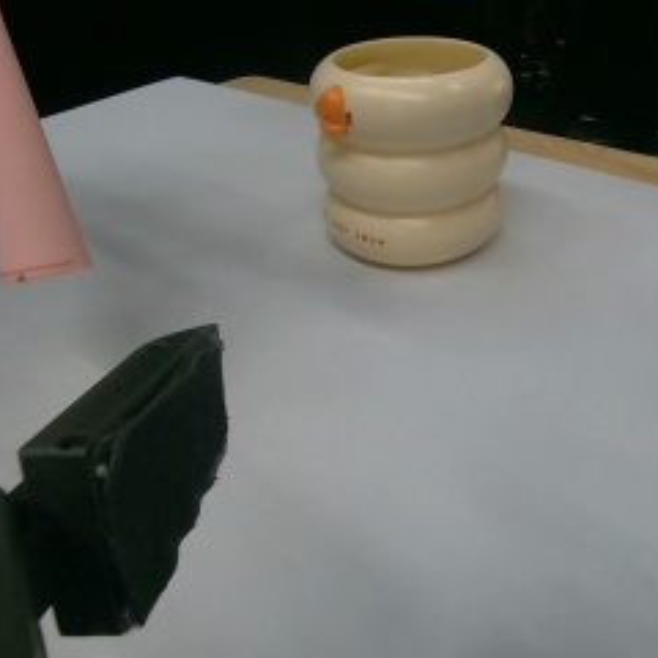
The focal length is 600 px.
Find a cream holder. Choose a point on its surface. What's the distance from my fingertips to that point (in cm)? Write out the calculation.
Where the fingertips would meet: at (446, 363), depth ≈ 11.2 cm
Cream holder: at (409, 91), depth ≈ 26.4 cm
Forward = object depth - fingertip depth = 26.4 - 11.2 = 15.2 cm
Right of the fingertips ≈ -0.4 cm
Down from the fingertips ≈ -11.1 cm
Straight-line distance = sqrt(forward^2 + right^2 + down^2) = sqrt(15.2^2 + (-0.4)^2 + (-11.1)^2) = 18.8 cm
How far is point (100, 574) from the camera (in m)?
0.065
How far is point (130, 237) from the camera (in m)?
0.363
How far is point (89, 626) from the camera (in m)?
0.068
